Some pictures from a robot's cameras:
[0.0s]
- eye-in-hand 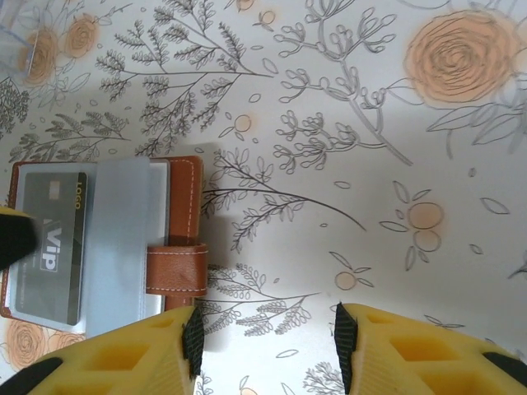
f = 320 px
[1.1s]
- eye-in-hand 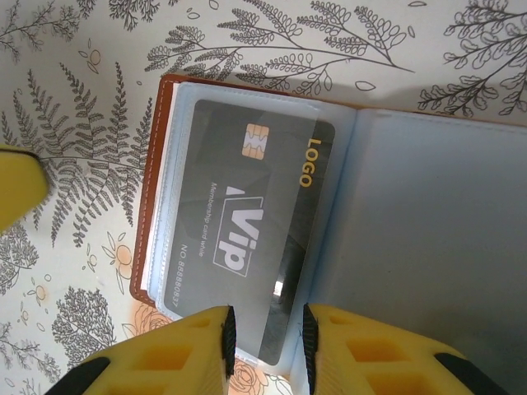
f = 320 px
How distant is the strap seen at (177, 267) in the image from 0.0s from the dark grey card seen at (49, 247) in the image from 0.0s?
about 0.100 meters
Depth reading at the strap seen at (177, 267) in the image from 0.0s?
about 0.139 meters
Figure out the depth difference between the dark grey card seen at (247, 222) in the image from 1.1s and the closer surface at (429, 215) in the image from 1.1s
about 0.029 meters
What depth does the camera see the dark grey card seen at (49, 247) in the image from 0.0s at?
about 0.186 meters
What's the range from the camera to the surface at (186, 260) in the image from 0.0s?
about 0.138 meters
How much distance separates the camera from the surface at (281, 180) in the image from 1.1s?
about 0.105 meters
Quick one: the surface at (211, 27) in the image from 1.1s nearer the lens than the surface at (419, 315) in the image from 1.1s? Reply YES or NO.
NO
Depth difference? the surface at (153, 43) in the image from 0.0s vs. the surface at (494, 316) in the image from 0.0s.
about 0.069 meters
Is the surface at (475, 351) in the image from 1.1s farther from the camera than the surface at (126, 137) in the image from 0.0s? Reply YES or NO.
NO
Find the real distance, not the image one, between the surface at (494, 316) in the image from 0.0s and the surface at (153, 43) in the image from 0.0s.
about 0.214 meters
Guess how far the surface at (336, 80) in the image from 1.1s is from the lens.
about 0.109 meters
